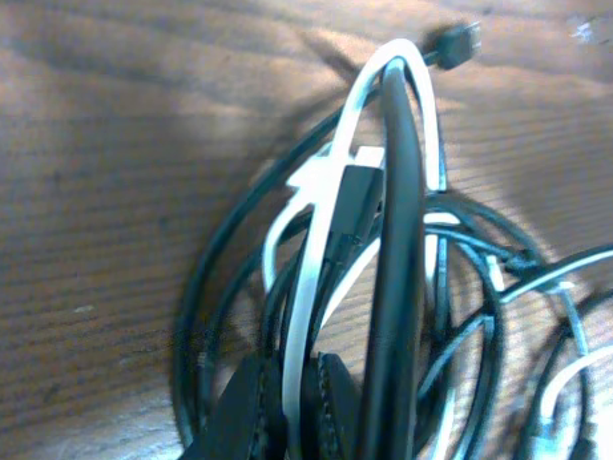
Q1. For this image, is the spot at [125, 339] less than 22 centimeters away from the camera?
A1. Yes.

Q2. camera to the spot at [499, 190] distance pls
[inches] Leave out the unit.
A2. 7.7

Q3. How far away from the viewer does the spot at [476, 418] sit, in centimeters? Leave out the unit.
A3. 15.4

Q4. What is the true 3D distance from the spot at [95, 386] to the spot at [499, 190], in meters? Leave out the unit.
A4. 0.174

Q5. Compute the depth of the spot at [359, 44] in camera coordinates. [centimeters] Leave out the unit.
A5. 16.9

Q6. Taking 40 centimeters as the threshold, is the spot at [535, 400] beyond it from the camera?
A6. No.

